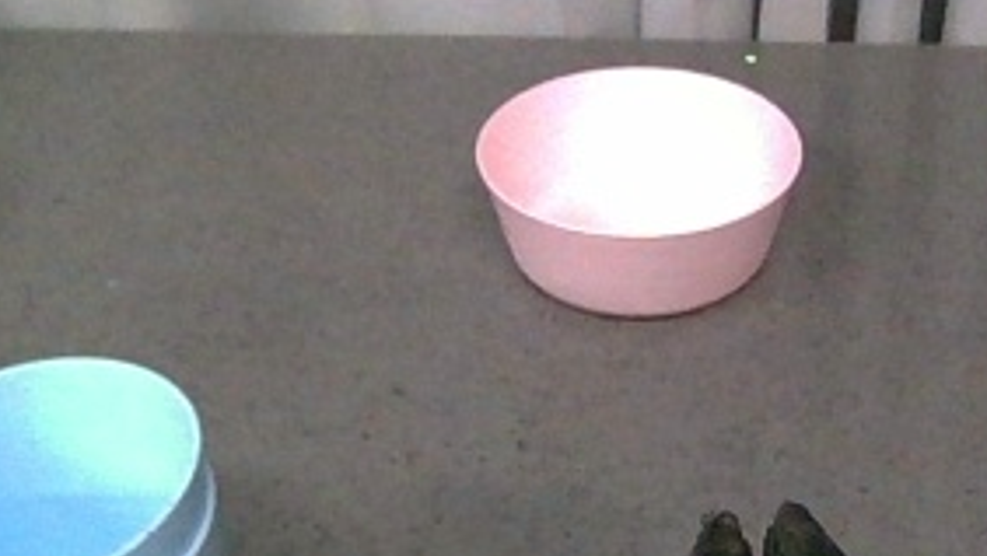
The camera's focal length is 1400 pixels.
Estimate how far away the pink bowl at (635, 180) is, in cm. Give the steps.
Actual size ~ 11.1 cm
Edge pixels: (488, 192), (789, 192)
Size in the image = 789 - 488 = 301 px
Depth = focal length * actual size / size in the image = 1400 * 11.1 / 301 = 51.6 cm
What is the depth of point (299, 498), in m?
0.43
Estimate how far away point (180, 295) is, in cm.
52.4
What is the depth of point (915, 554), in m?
0.41
